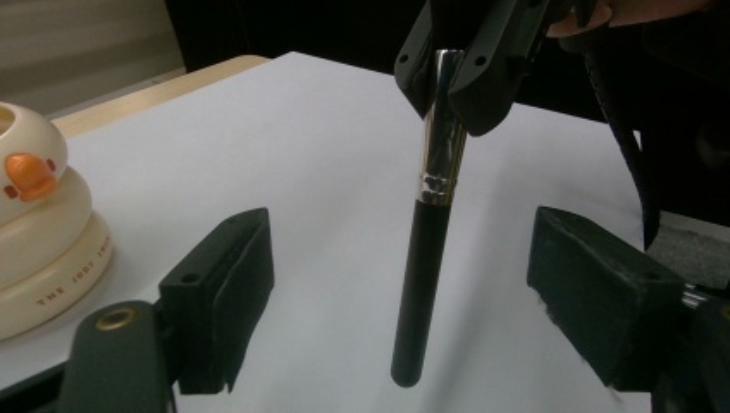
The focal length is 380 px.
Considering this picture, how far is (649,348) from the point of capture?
0.07 m

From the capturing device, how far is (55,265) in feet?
0.65

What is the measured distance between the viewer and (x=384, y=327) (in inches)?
8.47

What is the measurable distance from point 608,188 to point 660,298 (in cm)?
32.5

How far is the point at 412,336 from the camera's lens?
0.13 meters

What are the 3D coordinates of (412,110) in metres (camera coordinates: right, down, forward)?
(0.056, -0.114, 0.446)

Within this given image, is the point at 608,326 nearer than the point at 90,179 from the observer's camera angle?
Yes

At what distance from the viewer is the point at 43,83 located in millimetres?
1243

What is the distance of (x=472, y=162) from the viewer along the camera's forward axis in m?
0.36

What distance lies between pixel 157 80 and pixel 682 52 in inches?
72.74

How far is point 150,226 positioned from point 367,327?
176mm

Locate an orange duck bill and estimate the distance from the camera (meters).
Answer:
(28,172), 0.169 meters

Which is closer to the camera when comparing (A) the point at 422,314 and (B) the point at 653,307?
(B) the point at 653,307

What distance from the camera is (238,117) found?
0.41m

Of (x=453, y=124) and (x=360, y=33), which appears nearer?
(x=453, y=124)

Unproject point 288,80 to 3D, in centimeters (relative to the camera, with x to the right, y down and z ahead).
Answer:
(-10.4, -17.1, 50.5)

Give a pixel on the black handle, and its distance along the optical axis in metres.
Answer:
(422,284), 0.125 metres

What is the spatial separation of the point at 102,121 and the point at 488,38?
0.48m

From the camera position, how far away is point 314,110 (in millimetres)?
433
